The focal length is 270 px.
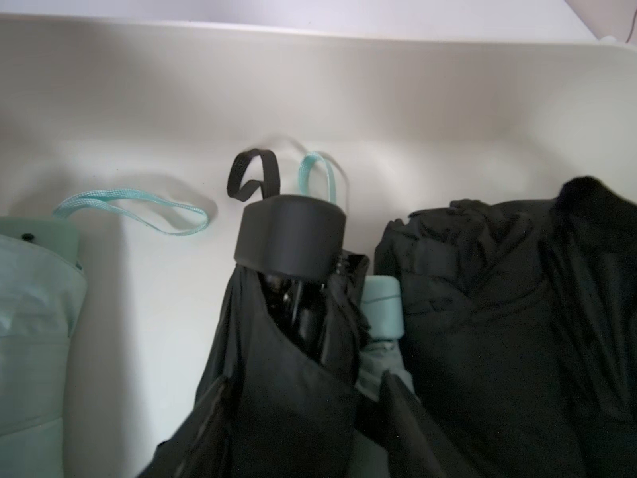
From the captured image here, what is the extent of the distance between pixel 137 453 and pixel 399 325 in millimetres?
137

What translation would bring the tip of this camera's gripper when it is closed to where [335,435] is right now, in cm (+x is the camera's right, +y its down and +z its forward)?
(0.8, 0.2, -1.9)

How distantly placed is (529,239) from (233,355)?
0.375ft

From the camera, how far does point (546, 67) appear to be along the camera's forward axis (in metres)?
0.12

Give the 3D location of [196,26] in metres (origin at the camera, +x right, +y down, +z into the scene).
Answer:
(-0.045, -0.072, 0.094)

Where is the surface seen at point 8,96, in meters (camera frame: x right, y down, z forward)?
(-0.143, -0.061, 0.115)

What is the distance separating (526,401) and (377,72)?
131mm

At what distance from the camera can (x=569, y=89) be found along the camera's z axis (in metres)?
0.13

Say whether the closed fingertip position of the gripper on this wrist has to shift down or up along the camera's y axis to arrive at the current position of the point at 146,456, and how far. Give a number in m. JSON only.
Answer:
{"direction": "down", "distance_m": 0.048}

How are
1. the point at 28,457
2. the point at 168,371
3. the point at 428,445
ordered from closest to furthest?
the point at 428,445 → the point at 28,457 → the point at 168,371

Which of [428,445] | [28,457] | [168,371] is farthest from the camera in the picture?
[168,371]

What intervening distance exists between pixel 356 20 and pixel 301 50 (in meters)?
0.14

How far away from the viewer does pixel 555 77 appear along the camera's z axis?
128 mm

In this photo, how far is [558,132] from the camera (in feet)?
0.52

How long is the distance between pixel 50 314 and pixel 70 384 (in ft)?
0.14

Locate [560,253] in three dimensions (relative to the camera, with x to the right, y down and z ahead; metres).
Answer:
(0.105, 0.006, 0.121)

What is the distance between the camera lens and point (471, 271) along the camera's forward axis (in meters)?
0.10

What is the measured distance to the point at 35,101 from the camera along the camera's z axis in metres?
0.12

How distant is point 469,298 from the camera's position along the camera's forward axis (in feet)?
0.34

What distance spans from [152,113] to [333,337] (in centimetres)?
13.7

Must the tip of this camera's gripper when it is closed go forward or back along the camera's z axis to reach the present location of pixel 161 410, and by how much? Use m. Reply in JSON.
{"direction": "forward", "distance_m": 0.035}

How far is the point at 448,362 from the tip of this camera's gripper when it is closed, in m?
0.05

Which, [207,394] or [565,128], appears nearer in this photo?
[207,394]

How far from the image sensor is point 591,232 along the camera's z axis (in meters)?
0.11

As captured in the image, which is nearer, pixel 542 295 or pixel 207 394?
pixel 207 394

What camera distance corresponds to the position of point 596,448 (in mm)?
105
